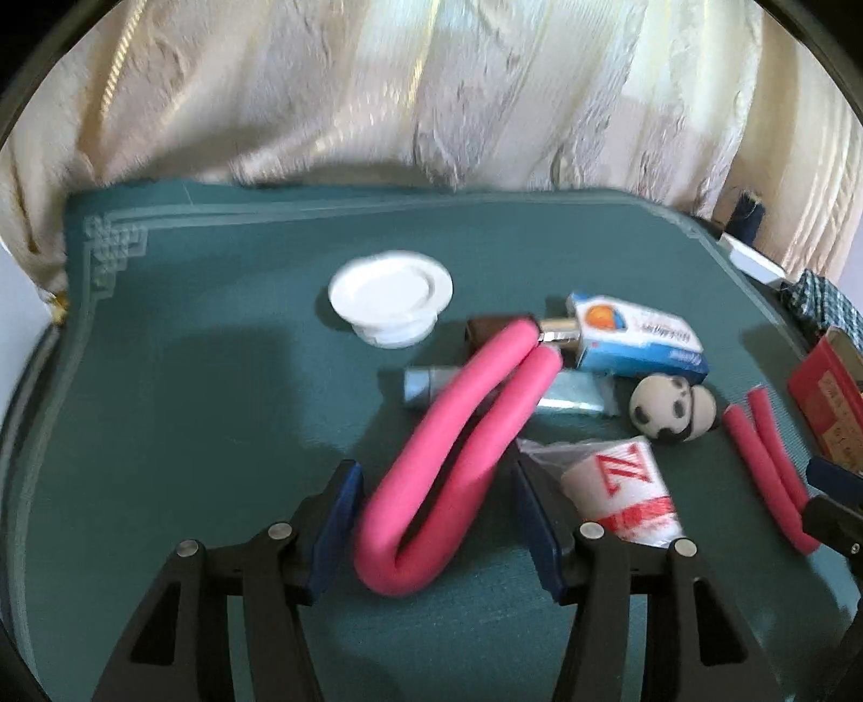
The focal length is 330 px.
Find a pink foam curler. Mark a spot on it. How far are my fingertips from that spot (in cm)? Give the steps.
Where the fingertips would meet: at (434, 465), depth ≈ 13.1 cm
Pink foam curler: at (391, 571), depth ≈ 9.0 cm
Forward = object depth - fingertip depth = 9.0 - 13.1 = -4.1 cm
Right of the fingertips ≈ -1.3 cm
Down from the fingertips ≈ 2.5 cm
Distance = √(forward² + right² + down²) = √((-4.1)² + (-1.3)² + 2.5²) = 5.0 cm
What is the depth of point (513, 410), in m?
0.111
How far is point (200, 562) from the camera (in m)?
0.057
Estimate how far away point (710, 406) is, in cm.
12.2
